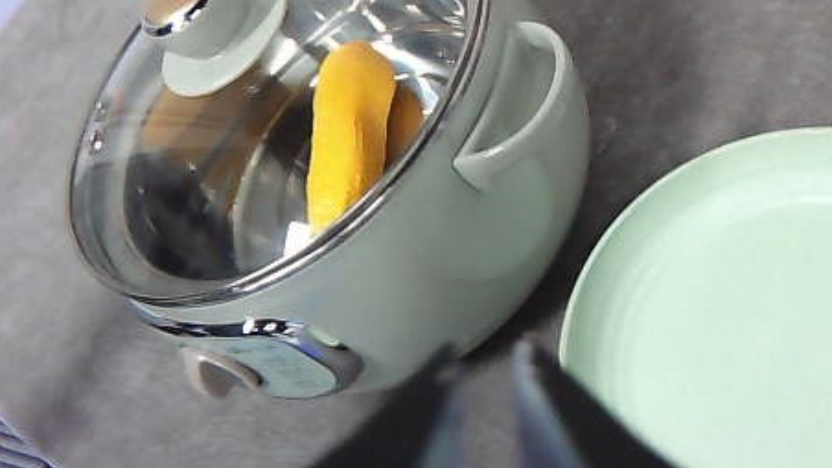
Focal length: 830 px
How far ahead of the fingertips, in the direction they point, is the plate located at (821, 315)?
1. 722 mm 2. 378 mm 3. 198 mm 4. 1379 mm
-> 3. 198 mm
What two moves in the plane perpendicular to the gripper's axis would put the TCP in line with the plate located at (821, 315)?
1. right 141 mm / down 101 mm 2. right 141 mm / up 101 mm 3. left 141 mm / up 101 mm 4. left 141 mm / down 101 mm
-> 1. right 141 mm / down 101 mm
